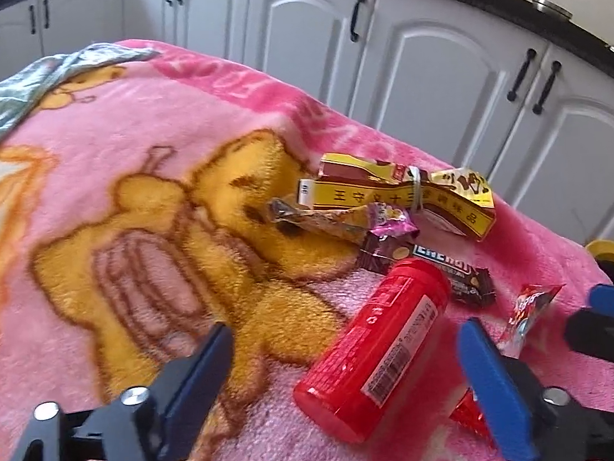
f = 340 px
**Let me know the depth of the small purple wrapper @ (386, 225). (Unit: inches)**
7.7 in

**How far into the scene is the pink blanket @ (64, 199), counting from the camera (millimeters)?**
179 mm

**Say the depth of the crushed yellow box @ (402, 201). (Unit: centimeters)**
21.6 cm

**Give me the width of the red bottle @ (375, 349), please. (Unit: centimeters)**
3.1 cm

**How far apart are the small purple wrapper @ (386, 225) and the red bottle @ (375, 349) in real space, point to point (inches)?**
3.4 in

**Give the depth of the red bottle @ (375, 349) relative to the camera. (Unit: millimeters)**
127 mm

